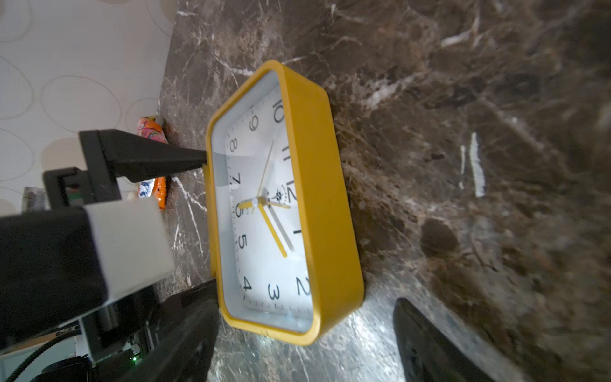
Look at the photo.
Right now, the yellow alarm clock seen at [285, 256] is 3.7 cm from the gripper tips.
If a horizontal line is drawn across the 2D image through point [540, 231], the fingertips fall below it.
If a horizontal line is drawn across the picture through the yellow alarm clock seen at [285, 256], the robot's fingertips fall below it.
